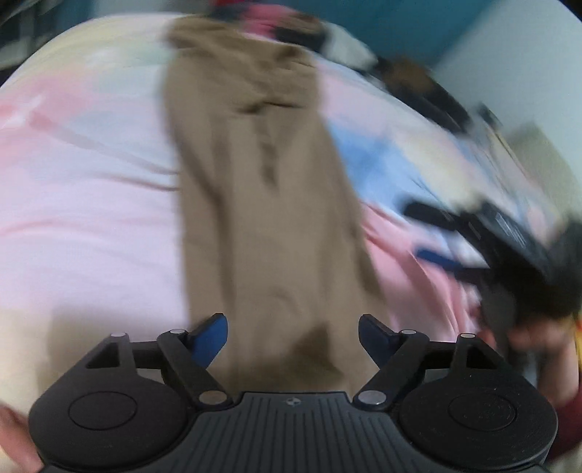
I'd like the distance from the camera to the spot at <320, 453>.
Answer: Approx. 4.2cm
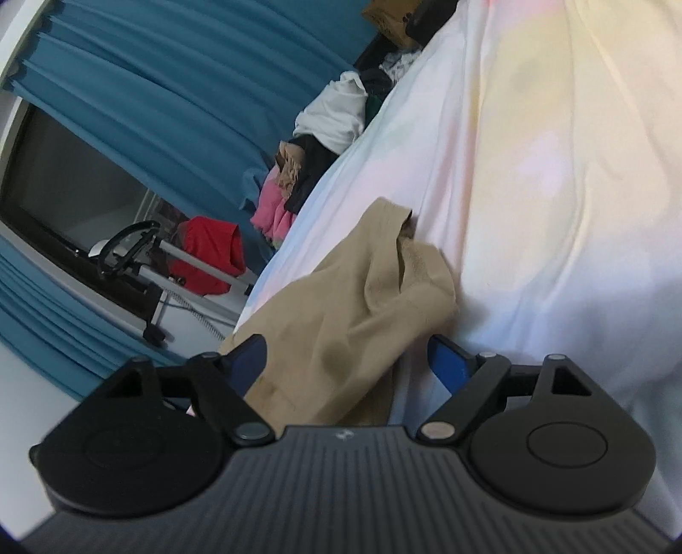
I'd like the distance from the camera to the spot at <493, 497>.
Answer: Approx. 4.0cm
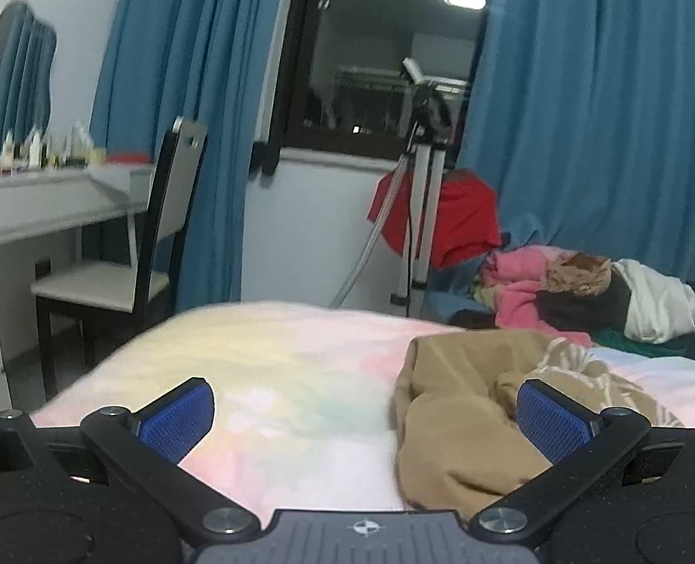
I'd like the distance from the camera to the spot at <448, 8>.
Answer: Approx. 162.3cm
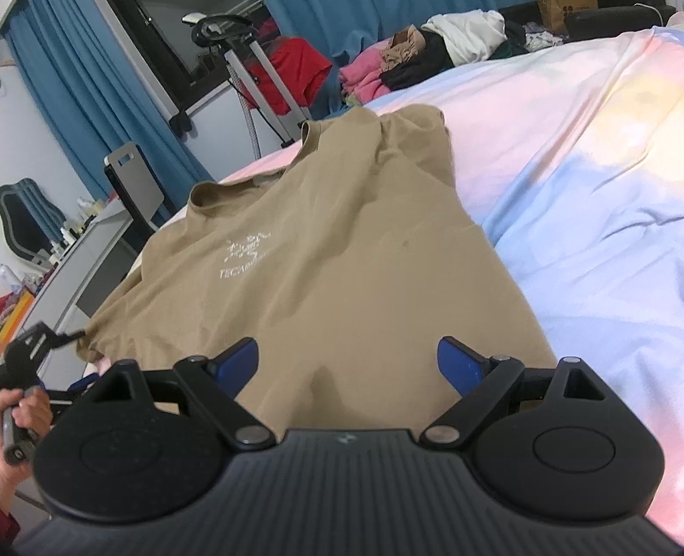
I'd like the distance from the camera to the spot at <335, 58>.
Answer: Approx. 120.1cm
